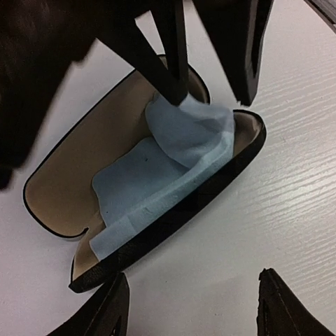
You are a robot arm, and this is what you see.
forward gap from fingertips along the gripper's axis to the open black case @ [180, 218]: 3.2 cm
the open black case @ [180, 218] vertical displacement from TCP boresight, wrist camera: Up by 1.4 cm
